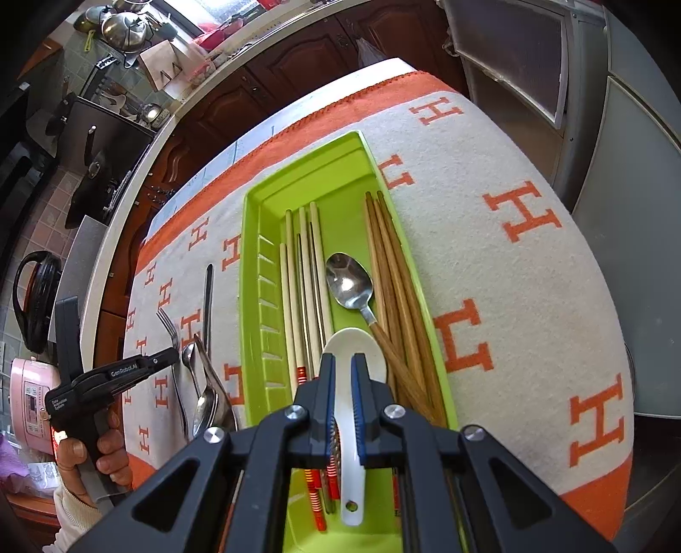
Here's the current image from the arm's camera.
1. How far does the camera sit from the point at (476, 256)?
A. 32.9cm
B. 15.5cm
C. 70.1cm
D. 7.3cm
B
2. I need to know which is nearer the camera, the point at (285, 237) or the point at (345, 246).
A. the point at (345, 246)
B. the point at (285, 237)
A
3. If you measured from the camera, how much farther would the point at (396, 123) be than the point at (521, 457)?
A. 19.7cm
B. 12.8cm
C. 30.3cm
B
4. Find the distance between the point at (375, 121) and the camera.
A. 24.4cm
B. 39.2cm
A
5. camera to the point at (316, 212) distance pls
A. 40.7cm
B. 74.8cm
C. 22.2cm
D. 137.2cm
C
6. Could you tell me how far apart the point at (316, 212) and the point at (476, 256) really are?
A. 13.9cm
B. 7.2cm
A
7. The point at (285, 237) to the point at (345, 246), how far?
A. 6.4cm
B. 3.6cm
A
